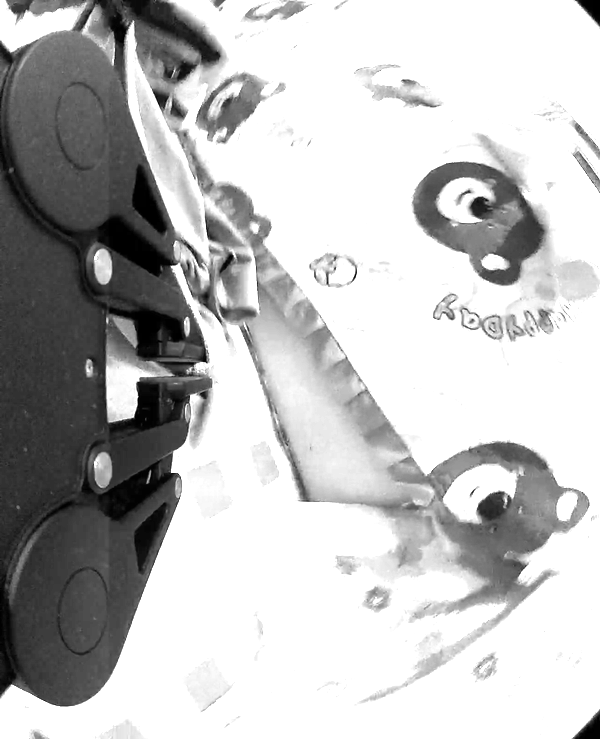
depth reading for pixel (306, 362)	21.9 inches
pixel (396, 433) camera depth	18.3 inches
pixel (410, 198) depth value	19.3 inches
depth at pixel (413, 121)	19.3 inches
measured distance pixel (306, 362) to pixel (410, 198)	13.0 inches
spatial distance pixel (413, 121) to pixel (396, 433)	22.4 inches
